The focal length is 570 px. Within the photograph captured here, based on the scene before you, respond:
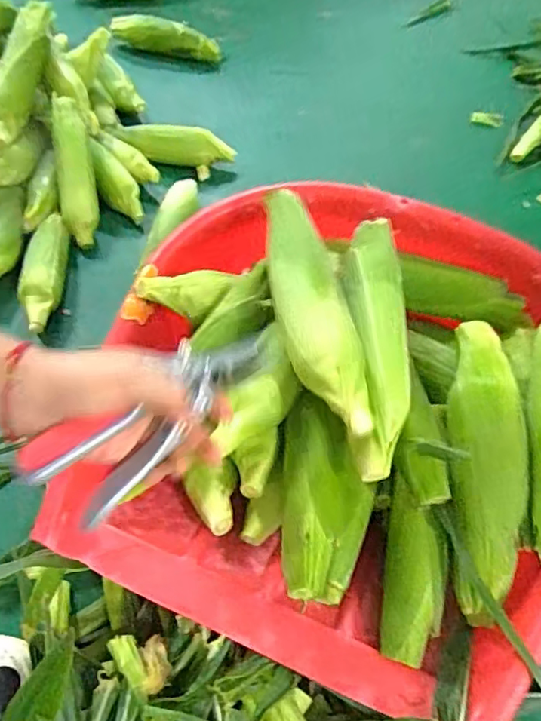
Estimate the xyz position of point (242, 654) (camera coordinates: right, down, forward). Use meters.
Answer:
(-0.023, 0.245, 0.432)

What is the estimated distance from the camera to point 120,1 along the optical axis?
145.8 cm

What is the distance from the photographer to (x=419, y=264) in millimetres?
611

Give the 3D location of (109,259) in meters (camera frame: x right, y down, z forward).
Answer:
(-0.255, -0.145, 0.918)

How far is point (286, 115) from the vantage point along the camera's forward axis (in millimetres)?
1285

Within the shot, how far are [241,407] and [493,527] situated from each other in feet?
0.746

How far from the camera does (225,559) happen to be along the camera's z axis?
0.492m

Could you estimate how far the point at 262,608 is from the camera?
1.498 feet

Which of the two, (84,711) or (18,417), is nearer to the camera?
(18,417)

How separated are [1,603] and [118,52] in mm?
1190

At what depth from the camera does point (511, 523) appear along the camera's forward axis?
0.467m

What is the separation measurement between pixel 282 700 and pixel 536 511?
0.253m

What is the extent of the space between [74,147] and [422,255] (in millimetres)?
612

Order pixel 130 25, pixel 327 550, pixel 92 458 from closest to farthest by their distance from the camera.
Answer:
1. pixel 92 458
2. pixel 327 550
3. pixel 130 25

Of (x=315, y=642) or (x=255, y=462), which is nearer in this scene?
(x=315, y=642)

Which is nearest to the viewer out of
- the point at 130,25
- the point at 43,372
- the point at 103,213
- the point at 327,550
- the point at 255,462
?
the point at 43,372

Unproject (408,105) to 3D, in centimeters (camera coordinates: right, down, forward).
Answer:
(24.9, -45.4, 123.1)

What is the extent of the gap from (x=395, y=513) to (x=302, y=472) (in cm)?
10.3

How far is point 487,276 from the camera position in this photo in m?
0.602

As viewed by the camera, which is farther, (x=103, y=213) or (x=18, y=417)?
(x=103, y=213)

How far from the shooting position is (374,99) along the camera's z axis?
1218 millimetres

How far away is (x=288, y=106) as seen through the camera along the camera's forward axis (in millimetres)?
1277

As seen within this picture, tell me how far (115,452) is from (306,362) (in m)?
0.157
